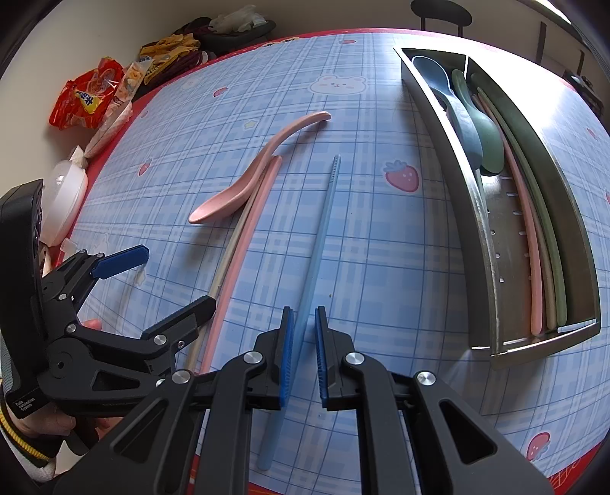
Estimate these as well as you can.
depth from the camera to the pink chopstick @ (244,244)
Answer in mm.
164 mm from the camera.
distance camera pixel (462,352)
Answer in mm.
Its depth is about 102 mm.
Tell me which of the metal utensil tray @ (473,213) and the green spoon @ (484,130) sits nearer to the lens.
Pretty sure it's the metal utensil tray.
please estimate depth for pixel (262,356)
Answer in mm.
Somewhere near 79 mm.
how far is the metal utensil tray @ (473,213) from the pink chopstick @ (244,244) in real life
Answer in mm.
roughly 145 mm
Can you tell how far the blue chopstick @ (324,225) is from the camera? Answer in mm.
It's roughly 153 mm from the lens.
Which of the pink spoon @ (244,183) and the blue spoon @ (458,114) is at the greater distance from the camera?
The pink spoon, I'd say.
